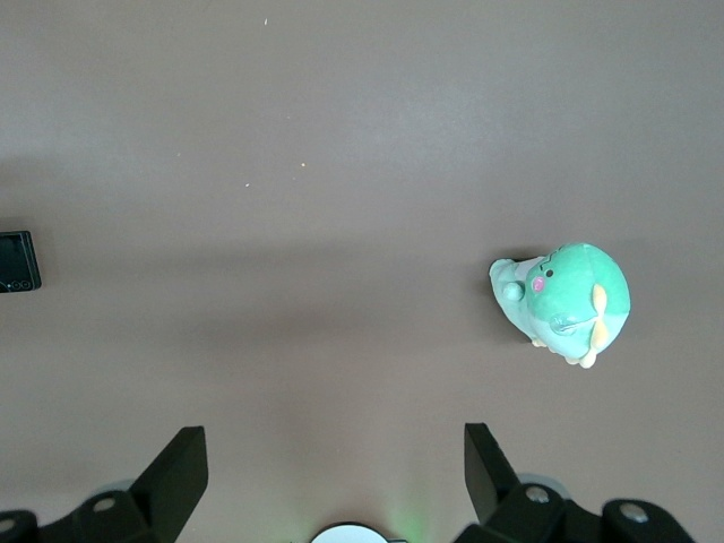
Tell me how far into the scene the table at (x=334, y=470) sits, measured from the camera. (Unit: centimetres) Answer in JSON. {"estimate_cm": 68.6}
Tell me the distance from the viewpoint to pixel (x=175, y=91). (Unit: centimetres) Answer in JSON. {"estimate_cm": 56.2}
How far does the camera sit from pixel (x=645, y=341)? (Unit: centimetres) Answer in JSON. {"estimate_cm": 63.5}
